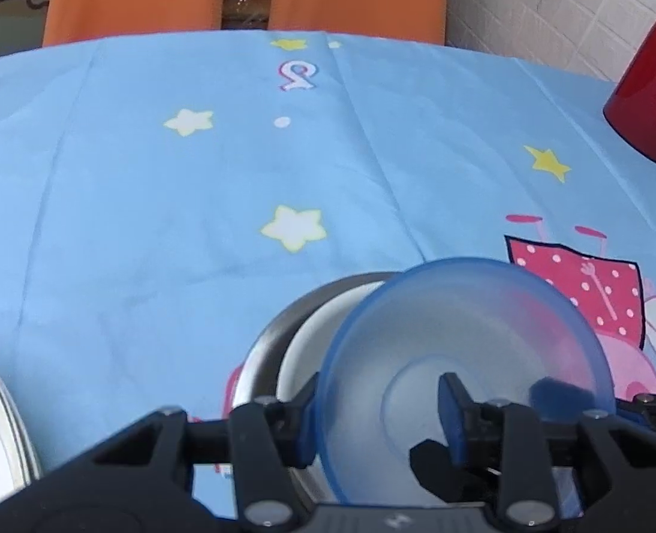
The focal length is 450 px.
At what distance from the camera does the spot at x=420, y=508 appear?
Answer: 6.0 cm
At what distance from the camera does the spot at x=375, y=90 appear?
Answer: 38.4 cm
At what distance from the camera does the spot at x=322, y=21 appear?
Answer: 79.3 cm
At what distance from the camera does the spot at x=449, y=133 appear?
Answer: 35.7 cm
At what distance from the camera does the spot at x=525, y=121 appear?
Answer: 40.3 cm
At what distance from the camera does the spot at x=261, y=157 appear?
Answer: 30.3 cm
